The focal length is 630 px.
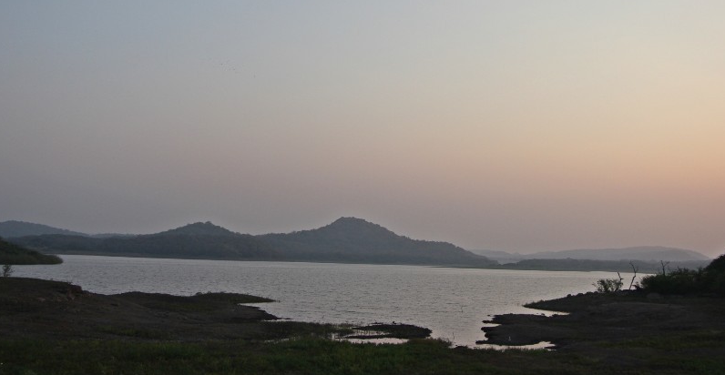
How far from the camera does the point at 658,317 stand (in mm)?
52083

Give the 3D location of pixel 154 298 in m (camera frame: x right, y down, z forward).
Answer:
(-21.29, 11.33, 64.34)

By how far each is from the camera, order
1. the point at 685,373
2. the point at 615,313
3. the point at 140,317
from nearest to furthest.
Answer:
the point at 685,373
the point at 140,317
the point at 615,313

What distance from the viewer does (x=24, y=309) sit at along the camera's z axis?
133ft

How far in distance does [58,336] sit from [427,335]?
25.4 m

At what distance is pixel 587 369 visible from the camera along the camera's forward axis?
27.7 metres

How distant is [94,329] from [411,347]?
18.7 metres

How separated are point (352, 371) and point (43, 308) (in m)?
25.5

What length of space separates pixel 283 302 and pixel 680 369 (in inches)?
2183

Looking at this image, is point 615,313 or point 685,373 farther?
point 615,313

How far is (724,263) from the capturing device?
78852 millimetres

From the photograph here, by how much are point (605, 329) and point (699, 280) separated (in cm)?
3020

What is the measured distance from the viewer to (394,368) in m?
27.3

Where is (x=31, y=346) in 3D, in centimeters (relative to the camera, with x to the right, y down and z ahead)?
(-1431, 687, 2719)

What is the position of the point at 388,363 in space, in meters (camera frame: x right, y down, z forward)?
(1.15, 7.77, 27.77)

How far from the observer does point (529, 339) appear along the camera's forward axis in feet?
152

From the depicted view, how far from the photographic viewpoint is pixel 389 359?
28.7 meters

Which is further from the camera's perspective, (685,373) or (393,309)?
(393,309)

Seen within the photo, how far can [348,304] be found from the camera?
76.3 metres

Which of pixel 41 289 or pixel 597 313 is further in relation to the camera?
pixel 597 313

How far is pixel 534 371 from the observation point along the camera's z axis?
26.9m

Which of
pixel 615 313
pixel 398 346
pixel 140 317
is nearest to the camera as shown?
pixel 398 346

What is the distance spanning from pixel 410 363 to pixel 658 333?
76.6 feet
